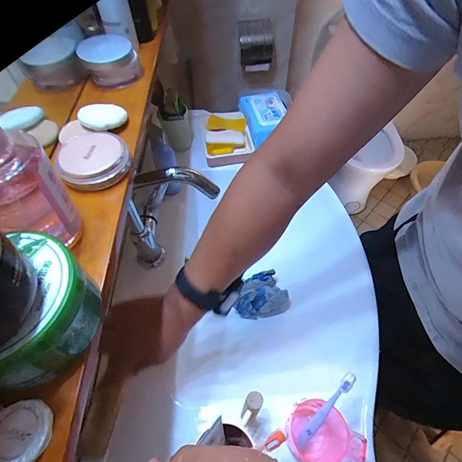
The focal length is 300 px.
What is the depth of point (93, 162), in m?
0.31
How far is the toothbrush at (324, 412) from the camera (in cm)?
39.1
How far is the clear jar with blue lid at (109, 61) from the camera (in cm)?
44.2
